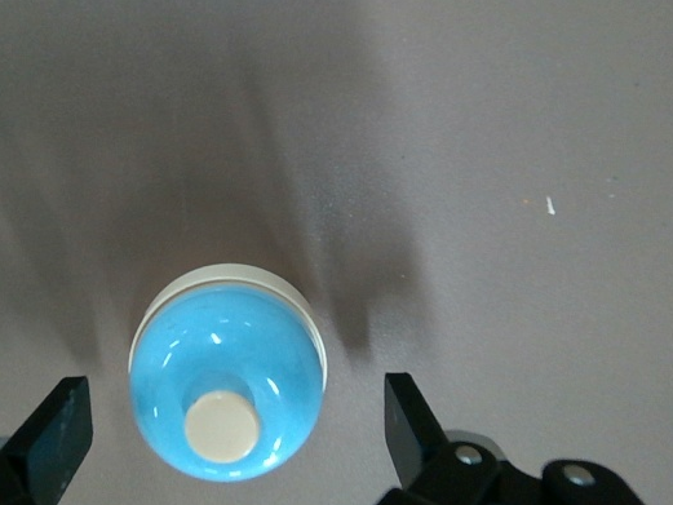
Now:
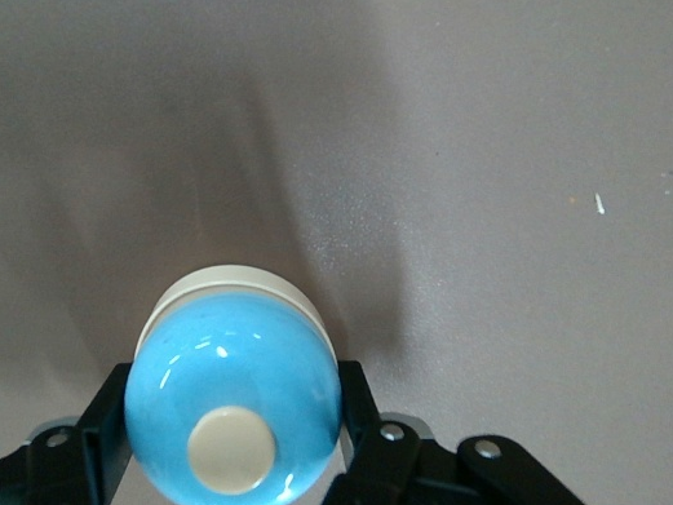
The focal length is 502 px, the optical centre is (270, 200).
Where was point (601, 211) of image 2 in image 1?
[551, 212]
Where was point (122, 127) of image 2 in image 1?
[116, 129]
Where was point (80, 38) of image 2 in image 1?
[79, 47]
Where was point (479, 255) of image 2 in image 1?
[440, 250]
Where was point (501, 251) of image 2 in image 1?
[461, 247]
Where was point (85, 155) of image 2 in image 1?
[83, 154]
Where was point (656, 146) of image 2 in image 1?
[602, 154]
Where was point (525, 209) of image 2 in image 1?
[482, 209]
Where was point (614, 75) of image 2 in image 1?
[565, 89]
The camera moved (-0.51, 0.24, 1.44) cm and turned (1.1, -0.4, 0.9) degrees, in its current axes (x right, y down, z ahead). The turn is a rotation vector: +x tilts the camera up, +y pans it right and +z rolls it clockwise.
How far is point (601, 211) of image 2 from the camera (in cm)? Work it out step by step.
Match in image 1: (551, 212)
Lens distortion: small
With the camera's turn undone = (551, 212) rotated by (-1.1, 0.4, -0.9) degrees = (556, 217)
Disparity in x = 556 − 601 = -45 px
Pixels from centre = 556 − 270 = 286 px
Depth = (focal length × move right − pixels from centre × move ahead) ÷ disparity = (502 × (-0.51) − 286 × 1.44) ÷ (-45) = (-256.02 − 411.84) ÷ (-45) = -667.86 ÷ (-45) = 14.8 cm
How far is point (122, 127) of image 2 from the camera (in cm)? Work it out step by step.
Match in image 1: (116, 129)
Lens distortion: small
With the camera's turn undone = (116, 129) rotated by (-1.1, 0.4, -0.9) degrees = (119, 141)
Disparity in y = 141 − 127 = 14 px
Pixels from centre = 141 − 200 = -59 px
Depth = (focal length × move down − pixels from centre × move ahead) ÷ disparity = (502 × 0.24 − (-59) × 1.44) ÷ 14 = (120.48 − (-84.96)) ÷ 14 = 205.44 ÷ 14 = 14.7 cm
